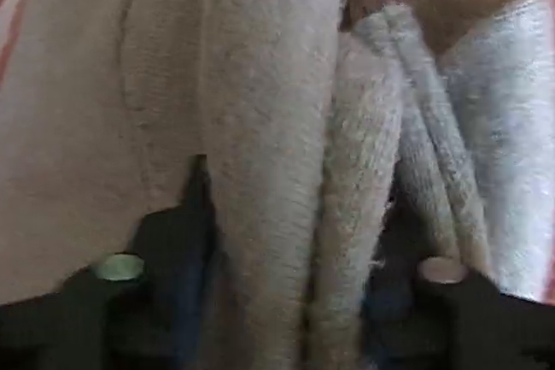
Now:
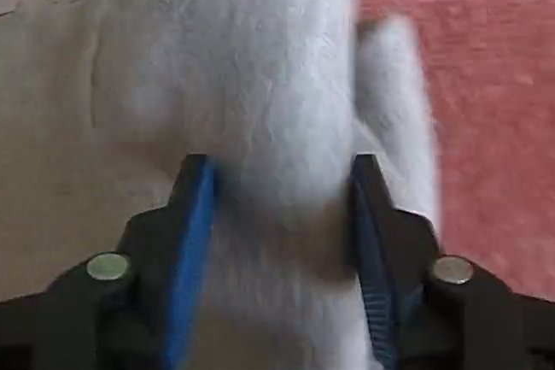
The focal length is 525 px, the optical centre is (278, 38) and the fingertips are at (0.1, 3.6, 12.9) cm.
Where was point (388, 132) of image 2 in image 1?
[503, 148]
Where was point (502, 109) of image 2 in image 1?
out of view
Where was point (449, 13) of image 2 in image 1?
out of view
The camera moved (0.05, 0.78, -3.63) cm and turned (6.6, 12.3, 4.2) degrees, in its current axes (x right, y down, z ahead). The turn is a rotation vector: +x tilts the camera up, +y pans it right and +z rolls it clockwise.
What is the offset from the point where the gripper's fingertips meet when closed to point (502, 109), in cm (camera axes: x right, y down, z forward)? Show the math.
Match in image 1: out of view, so can't triangulate
Estimated depth ≈ 14.8 cm
Right of the camera ≈ 6.8 cm
Down from the camera ≈ 2.2 cm
Offset = (right, down, depth) − fingertips = (6.8, 2.2, 14.8) − (0.1, 3.6, 12.9) = (6.7, -1.4, 1.9) cm
Is that point where the fingertips would close? no
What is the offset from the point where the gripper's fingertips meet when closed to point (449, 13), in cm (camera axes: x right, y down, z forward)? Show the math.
Match in image 1: out of view, so can't triangulate
Estimated depth ≈ 17.4 cm
Right of the camera ≈ 5.9 cm
Down from the camera ≈ -0.9 cm
Offset = (right, down, depth) − fingertips = (5.9, -0.9, 17.4) − (0.1, 3.6, 12.9) = (5.8, -4.5, 4.5) cm
Is that point where the fingertips would close? no
